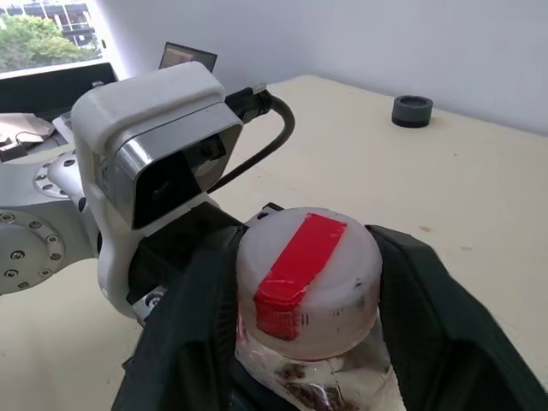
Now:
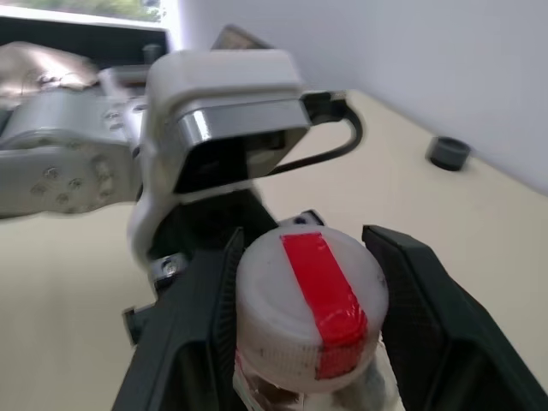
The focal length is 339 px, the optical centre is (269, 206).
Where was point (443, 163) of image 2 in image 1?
[408, 121]
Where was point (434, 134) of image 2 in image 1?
[393, 96]
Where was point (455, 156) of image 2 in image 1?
[418, 112]
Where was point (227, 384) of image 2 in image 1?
on the gripper
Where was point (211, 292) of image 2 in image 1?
on the gripper
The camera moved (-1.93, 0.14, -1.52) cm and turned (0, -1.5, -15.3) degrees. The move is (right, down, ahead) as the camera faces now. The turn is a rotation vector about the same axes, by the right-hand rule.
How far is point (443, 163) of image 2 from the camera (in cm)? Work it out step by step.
Same point in image 1: (408, 121)
Lens distortion: small
With the camera's turn undone = (408, 121) rotated by (0, 1.5, 15.3) degrees = (436, 161)
Parallax in x = 436 - 443 = -7 px, too small to triangulate
Depth by eye ≈ 51.7 cm
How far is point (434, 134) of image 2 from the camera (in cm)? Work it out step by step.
Same point in image 1: (393, 96)
Lens distortion: small
With the camera's turn undone = (393, 96) rotated by (0, 1.5, 15.3) degrees = (428, 133)
Parallax in x = 428 - 434 = -6 px, too small to triangulate
Depth by eye ≈ 62.8 cm
